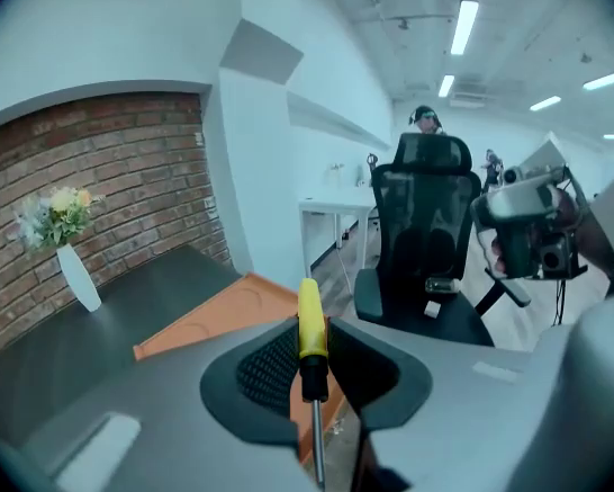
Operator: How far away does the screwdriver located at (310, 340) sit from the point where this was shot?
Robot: 104 millimetres.
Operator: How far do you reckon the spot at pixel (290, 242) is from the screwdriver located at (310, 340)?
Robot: 942 millimetres.
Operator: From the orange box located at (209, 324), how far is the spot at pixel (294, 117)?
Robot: 1386 millimetres.
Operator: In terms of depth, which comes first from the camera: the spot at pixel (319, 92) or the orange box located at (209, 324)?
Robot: The orange box located at (209, 324).
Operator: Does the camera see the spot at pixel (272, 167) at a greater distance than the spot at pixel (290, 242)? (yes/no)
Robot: No.
